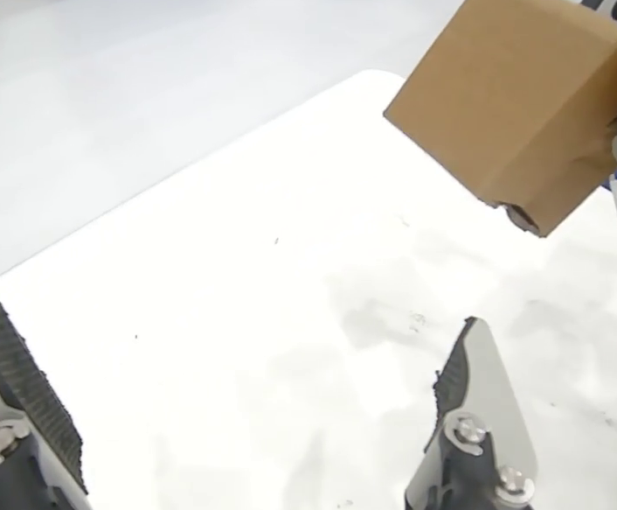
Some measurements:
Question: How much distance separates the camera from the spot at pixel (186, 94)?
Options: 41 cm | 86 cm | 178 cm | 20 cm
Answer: 178 cm

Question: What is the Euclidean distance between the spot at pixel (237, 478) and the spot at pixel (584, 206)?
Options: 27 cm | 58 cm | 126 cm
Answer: 58 cm

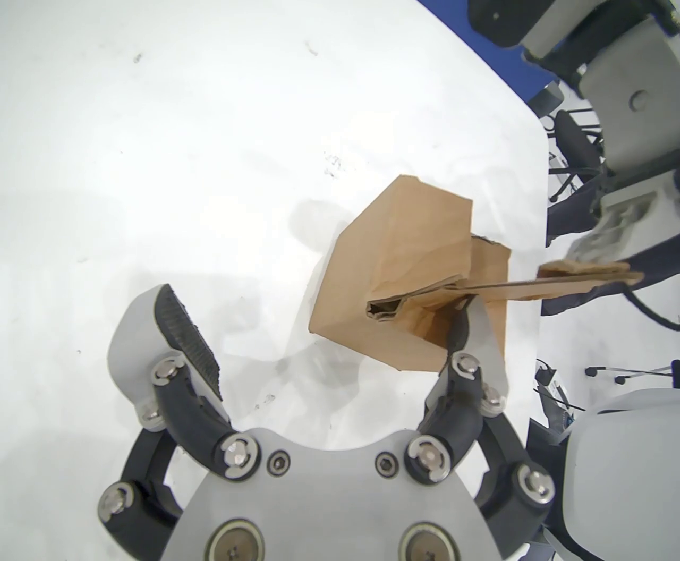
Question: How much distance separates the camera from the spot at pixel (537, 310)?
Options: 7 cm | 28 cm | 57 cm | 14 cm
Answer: 28 cm

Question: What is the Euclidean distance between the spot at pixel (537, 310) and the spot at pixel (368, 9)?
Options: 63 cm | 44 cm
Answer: 44 cm

